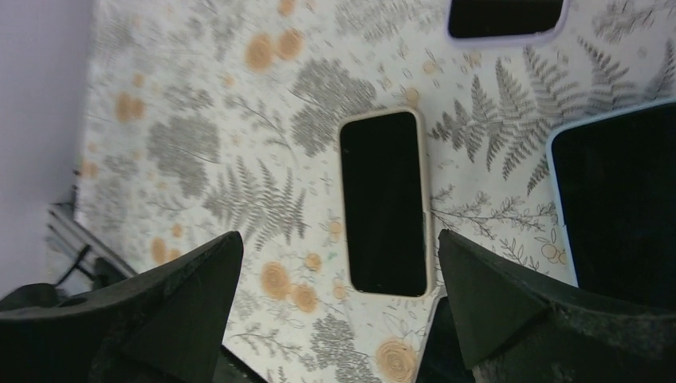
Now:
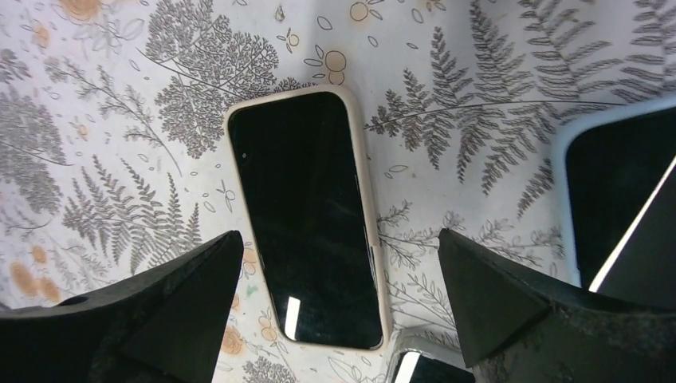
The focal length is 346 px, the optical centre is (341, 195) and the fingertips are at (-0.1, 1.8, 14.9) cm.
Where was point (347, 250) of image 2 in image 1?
[407, 222]
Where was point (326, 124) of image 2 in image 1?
[402, 133]
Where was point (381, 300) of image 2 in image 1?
[428, 261]
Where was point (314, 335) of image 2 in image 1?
[377, 287]
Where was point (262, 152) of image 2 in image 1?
[357, 152]
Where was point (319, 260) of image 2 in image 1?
[387, 228]
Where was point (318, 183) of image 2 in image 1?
[393, 171]
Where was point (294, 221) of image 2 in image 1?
[373, 198]
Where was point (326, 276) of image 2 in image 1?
[391, 240]
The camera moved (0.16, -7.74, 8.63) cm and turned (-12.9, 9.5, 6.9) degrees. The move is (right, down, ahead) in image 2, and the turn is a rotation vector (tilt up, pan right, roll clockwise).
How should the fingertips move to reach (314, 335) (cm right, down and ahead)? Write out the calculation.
Same point in image 1: (377, 287)
Lens distortion: small
With the camera's turn undone = (377, 287) rotated by (12.9, -9.5, -6.9) degrees = (325, 205)
Parallax in y = 205 - 335 = -130 px
Pixels from centre = 205 - 195 = 10 px
Depth = (focal length * move down - pixels from centre * move ahead) / parallax = (346 * (-7.74) - 10 * 8.63) / (-130) = (-2678.04 - 86.3) / (-130) = -2764.34 / (-130) = 21.3 cm
Right of the camera = (x - centre x) * depth / focal length = (314 - 341) * 21.3 / 346 = -1.7 cm
Down from the camera = (y - centre y) * depth / focal length = (335 - 195) * 21.3 / 346 = 8.6 cm
From the fingertips = (right, down, depth) - fingertips = (-1.7, 8.6, 21.3) - (-0.1, 1.8, 14.9) = (-1.6, 6.8, 6.4) cm
Would closing now pinch that exact spot? no
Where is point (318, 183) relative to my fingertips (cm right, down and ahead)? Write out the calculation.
Same point in image 1: (393, 171)
Lens distortion: small
With the camera's turn undone = (393, 171) rotated by (12.9, -9.5, -6.9) degrees = (328, 88)
Parallax in y = 88 - 183 = -95 px
Pixels from centre = 88 - 195 = -107 px
Depth = (focal length * move down - pixels from centre * move ahead) / parallax = (346 * (-7.74) - (-107) * 8.63) / (-95) = (-2678.04 - (-923.41)) / (-95) = -1754.63 / (-95) = 18.5 cm
Right of the camera = (x - centre x) * depth / focal length = (318 - 341) * 18.5 / 346 = -1.2 cm
Down from the camera = (y - centre y) * depth / focal length = (183 - 195) * 18.5 / 346 = -0.6 cm
From the fingertips = (right, down, depth) - fingertips = (-1.2, -0.6, 18.5) - (-0.1, 1.8, 14.9) = (-1.1, -2.4, 3.6) cm
Would closing now pinch that exact spot? no
